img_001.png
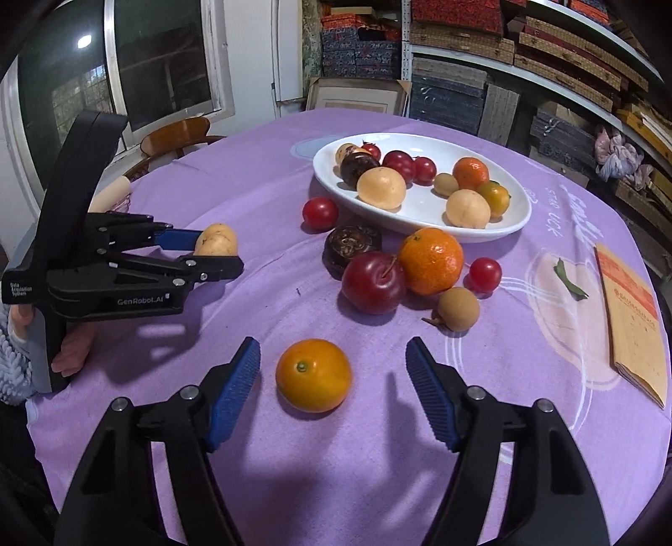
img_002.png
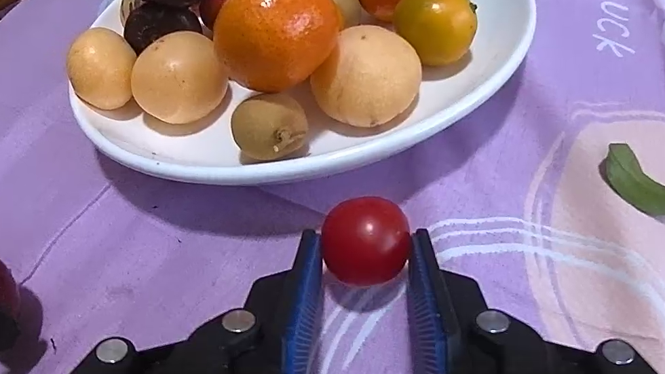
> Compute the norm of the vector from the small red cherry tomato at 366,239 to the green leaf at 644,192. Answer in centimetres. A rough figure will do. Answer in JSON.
{"estimate_cm": 12}
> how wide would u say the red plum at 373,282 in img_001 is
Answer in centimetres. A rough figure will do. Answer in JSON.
{"estimate_cm": 4}
